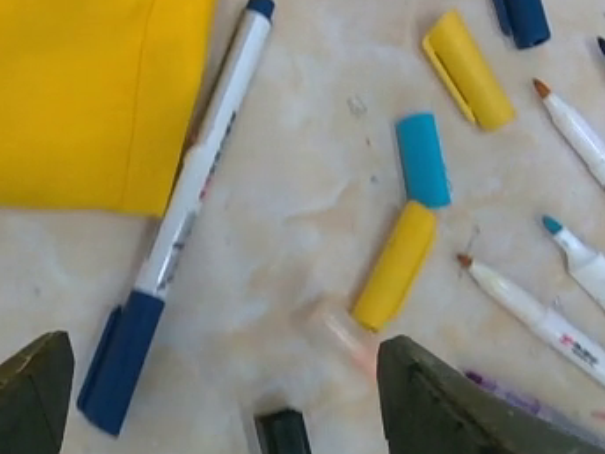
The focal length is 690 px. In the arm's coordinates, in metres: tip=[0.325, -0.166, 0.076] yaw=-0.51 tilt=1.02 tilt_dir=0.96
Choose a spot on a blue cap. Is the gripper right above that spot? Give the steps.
Blue cap: at (131, 328)
Going straight down, the gripper lands at: (198, 358)
Offset right in the picture ≈ -0.021 m
Offset up in the picture ≈ 0.009 m
Picture right, in the arm's axes = (cos(yaw), sin(yaw)) = (cos(-0.51), sin(-0.51)) = (0.873, -0.488)
Picture up, in the arm's axes = (-sin(yaw), cos(yaw)) = (0.488, 0.873)
Move = offset right × picture right + offset up × picture up = -0.021 × (0.873, -0.488) + 0.009 × (0.488, 0.873) = (-0.014, 0.018) m
Goal = tip + move = (0.325, -0.166) + (-0.014, 0.018) = (0.311, -0.148) m
Length of the move = √((-0.014)² + 0.018²) = 0.023 m
Lined up (within 0.02 m)? 0.023 ≥ 0.02, so no
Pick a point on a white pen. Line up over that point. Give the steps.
White pen: at (540, 319)
Going straight down, the gripper lands at: (198, 358)
Offset right in the picture ≈ 0.111 m
Offset up in the picture ≈ 0.013 m
Picture right, in the arm's axes = (cos(yaw), sin(yaw)) = (cos(-0.51), sin(-0.51)) = (0.873, -0.488)
Picture up, in the arm's axes = (-sin(yaw), cos(yaw)) = (0.488, 0.873)
Move = offset right × picture right + offset up × picture up = 0.111 × (0.873, -0.488) + 0.013 × (0.488, 0.873) = (0.103, -0.043) m
Goal = tip + move = (0.325, -0.166) + (0.103, -0.043) = (0.428, -0.209) m
Length of the move = √(0.103² + (-0.043)²) = 0.112 m
Already lined up (within 0.02 m)? 0.112 ≥ 0.02, so no
